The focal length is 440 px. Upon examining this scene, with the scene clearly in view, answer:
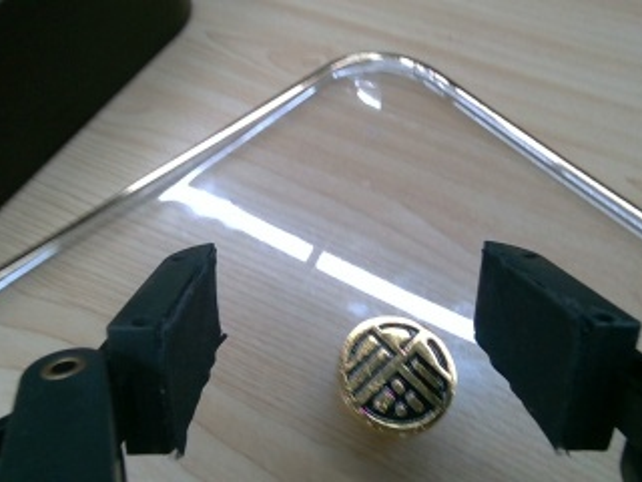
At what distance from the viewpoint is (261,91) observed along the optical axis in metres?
0.217

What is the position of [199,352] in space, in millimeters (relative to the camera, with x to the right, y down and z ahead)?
(-23, 21, 82)

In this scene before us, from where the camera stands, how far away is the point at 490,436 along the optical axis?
5.60 inches

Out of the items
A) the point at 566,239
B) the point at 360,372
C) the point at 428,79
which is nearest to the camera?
the point at 360,372

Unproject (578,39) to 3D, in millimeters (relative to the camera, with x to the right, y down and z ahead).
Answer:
(140, -109, 238)

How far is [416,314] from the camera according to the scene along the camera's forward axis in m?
0.162

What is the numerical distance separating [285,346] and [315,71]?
0.469 feet

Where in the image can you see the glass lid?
(484, 173)

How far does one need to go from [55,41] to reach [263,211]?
108 millimetres

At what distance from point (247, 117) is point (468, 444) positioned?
0.536 ft

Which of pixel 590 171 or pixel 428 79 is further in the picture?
pixel 428 79

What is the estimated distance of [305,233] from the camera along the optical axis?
178mm

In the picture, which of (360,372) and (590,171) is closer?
(360,372)

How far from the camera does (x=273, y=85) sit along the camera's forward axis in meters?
0.219

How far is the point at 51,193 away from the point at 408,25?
20.1cm

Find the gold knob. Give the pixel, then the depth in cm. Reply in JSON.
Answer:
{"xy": [398, 374], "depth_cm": 12.5}

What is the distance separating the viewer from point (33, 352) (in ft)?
0.500

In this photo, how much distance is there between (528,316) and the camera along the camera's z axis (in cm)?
8.2

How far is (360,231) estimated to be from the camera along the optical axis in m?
0.178
